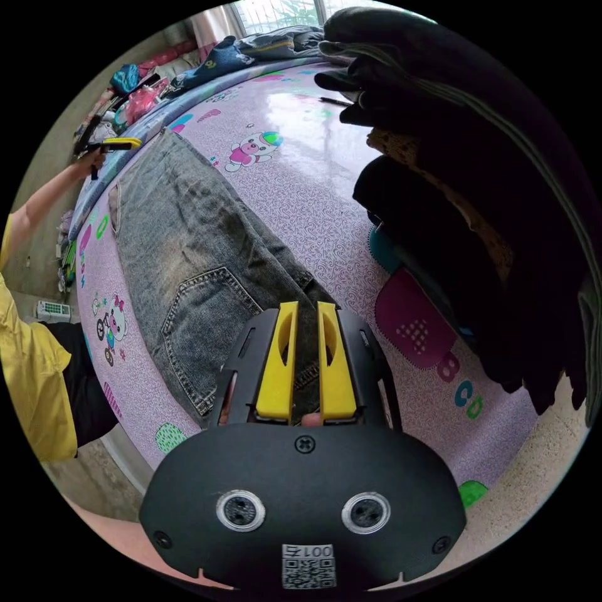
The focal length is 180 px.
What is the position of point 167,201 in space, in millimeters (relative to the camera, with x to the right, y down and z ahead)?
(-266, -207, 249)

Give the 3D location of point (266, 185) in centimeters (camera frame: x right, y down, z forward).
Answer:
(-5.6, -19.0, 23.5)

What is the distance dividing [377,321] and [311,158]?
28.0 centimetres

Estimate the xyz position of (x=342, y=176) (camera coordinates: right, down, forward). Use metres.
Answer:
(0.062, -0.203, 0.227)

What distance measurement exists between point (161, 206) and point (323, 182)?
31.5cm

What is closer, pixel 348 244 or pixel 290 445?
pixel 290 445

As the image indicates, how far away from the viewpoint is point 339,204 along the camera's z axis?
22.0 centimetres

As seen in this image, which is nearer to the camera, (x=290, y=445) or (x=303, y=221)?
(x=290, y=445)

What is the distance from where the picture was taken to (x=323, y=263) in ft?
0.692

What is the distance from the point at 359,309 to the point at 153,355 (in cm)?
28.6

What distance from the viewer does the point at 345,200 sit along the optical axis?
0.722ft

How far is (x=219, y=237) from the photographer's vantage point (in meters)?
0.209

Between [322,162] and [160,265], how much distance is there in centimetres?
31.6

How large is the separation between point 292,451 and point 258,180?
0.323 meters

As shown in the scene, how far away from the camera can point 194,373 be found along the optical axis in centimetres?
17.9

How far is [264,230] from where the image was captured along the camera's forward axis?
8.24 inches

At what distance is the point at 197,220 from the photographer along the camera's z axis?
8.72 inches

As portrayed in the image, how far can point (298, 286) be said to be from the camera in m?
0.184

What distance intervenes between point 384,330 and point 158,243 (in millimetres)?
382

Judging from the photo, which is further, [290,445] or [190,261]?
[190,261]

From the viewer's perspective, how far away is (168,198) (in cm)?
25.0
